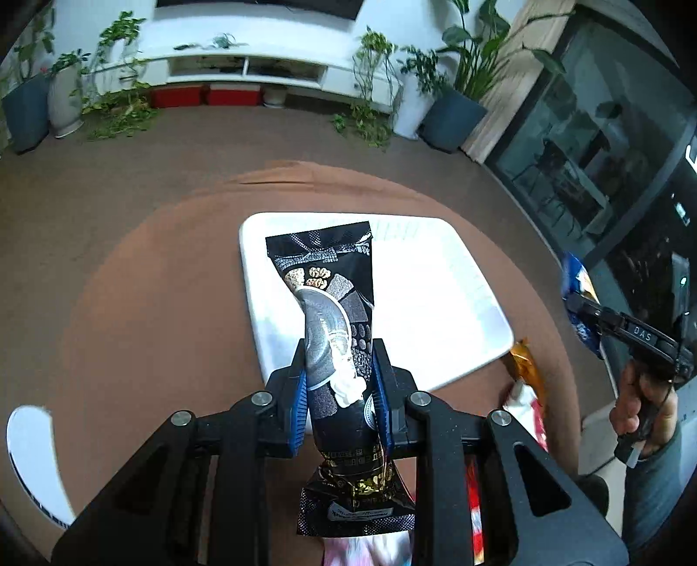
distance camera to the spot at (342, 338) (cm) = 9.9
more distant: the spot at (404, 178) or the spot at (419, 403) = spot at (404, 178)
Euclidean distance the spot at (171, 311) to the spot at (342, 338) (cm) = 19.4
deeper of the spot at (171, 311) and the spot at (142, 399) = spot at (171, 311)
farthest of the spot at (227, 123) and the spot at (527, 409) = spot at (227, 123)
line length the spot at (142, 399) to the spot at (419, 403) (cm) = 21.8
